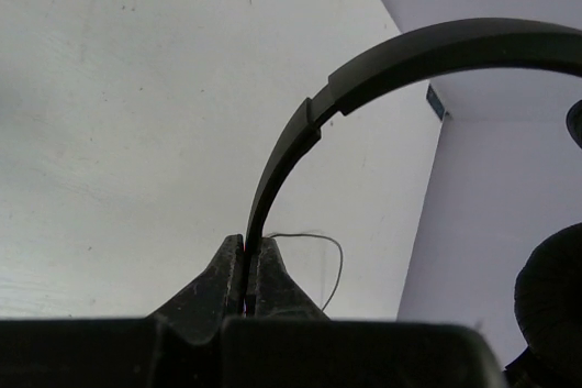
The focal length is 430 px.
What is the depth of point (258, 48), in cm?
46.7
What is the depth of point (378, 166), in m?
0.71
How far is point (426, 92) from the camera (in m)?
0.83
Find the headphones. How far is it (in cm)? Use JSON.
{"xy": [570, 372], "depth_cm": 16.3}
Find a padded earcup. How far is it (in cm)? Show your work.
Position in the image: (573, 280)
Edges: (571, 226), (571, 379)
Size in pixels = 379 - 226 = 153 px
Actual size ≈ 5.9 cm
Depth = focal length · actual size / size in pixels = 430 · 5.9 / 153 = 16.6 cm
